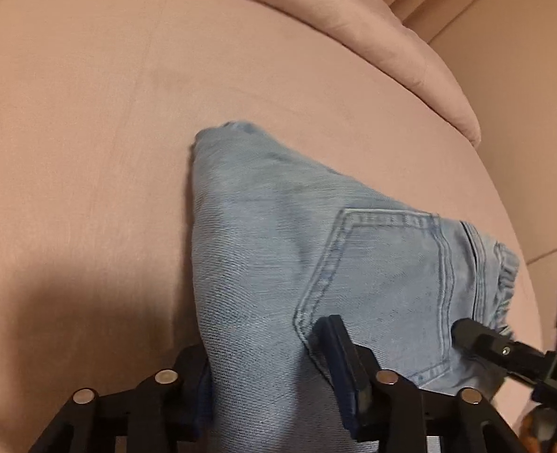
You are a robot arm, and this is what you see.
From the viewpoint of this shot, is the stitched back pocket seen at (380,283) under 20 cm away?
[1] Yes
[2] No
1
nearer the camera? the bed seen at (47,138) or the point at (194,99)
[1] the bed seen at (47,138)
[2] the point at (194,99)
1
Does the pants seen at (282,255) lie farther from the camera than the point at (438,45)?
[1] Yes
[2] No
2
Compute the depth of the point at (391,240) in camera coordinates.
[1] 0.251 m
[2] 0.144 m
2
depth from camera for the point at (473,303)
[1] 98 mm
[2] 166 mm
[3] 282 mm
2
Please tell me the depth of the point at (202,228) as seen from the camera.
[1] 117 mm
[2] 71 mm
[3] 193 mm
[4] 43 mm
1
